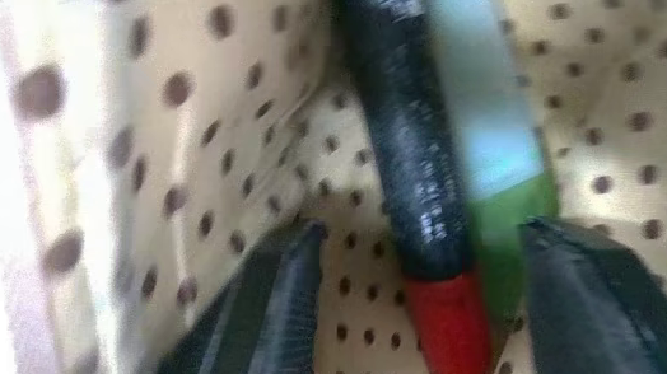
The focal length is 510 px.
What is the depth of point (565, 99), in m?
0.114
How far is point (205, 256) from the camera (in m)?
0.073
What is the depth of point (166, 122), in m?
0.062
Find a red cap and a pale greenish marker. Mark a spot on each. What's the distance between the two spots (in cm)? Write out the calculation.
Red cap: pixel (452, 331), depth: about 11.0 cm
Pale greenish marker: pixel (490, 125), depth: about 11.3 cm
Offset across the image: about 4.6 cm
Depth offset = 11.3 - 11.0 = 0.3 cm
Straight-line distance = sqrt(offset across the image^2 + depth offset^2) = sqrt(4.6^2 + 0.3^2) = 4.6 cm
